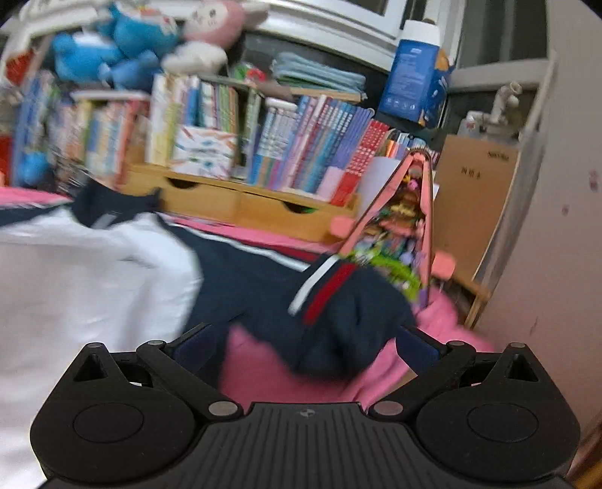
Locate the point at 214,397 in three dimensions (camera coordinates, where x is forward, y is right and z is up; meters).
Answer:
(0.061, -0.023, -0.034)

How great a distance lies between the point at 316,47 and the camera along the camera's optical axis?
60.1 centimetres

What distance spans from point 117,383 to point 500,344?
0.51 m

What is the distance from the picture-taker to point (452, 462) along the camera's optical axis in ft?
0.12

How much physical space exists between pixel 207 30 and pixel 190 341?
2.208ft

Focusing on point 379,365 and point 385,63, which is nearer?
point 379,365

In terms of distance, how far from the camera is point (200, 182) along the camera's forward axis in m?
0.51

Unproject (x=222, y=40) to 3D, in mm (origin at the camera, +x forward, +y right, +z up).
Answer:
(477, -193, 502)

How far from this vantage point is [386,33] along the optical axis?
571mm

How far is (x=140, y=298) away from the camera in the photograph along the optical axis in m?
0.24

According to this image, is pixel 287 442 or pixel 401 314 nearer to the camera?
pixel 287 442

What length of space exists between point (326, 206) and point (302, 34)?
48.5 cm

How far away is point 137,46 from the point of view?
38.7 centimetres

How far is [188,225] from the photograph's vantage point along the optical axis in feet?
1.60

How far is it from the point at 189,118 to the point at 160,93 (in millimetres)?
98

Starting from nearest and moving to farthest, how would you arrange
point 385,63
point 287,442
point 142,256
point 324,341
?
point 287,442 → point 324,341 → point 142,256 → point 385,63

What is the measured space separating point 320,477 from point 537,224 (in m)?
0.50

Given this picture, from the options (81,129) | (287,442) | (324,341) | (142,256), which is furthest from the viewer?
(81,129)

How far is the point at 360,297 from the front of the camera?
257mm

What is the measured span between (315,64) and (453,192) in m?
0.41

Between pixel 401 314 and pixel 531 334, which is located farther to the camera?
pixel 531 334

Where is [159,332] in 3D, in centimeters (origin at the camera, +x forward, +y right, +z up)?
(21.5, -12.7, -6.2)

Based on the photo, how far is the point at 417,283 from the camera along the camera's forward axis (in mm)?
420
